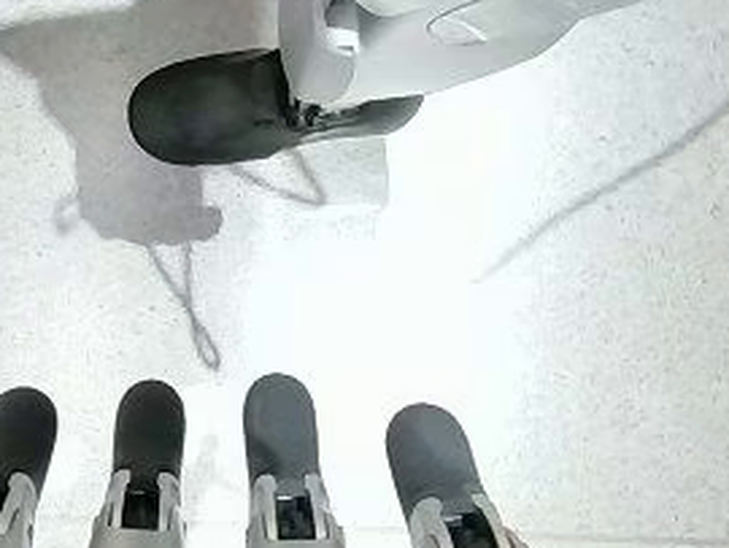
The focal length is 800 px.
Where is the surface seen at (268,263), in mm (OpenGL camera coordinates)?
(-64, 8, -555)

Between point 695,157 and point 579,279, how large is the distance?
9.4 cm

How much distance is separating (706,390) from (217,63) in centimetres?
37.5

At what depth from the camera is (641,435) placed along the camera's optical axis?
1.912ft

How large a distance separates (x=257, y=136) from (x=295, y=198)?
0.186ft

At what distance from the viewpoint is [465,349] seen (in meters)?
0.571

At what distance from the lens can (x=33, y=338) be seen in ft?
1.756

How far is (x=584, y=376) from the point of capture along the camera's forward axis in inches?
22.79

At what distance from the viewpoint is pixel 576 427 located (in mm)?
579

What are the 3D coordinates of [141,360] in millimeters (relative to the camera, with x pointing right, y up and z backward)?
(-152, -57, -546)

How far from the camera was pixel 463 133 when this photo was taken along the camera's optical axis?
1.860ft

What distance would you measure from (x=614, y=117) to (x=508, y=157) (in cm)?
6.3

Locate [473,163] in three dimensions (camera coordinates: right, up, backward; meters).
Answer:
(0.064, 0.067, -0.568)

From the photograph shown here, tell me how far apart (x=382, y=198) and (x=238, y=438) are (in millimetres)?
186

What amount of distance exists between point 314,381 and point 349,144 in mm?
157

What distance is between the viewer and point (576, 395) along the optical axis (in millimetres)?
578

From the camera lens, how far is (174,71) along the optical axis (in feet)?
1.710

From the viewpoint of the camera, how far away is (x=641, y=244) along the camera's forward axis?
0.579m
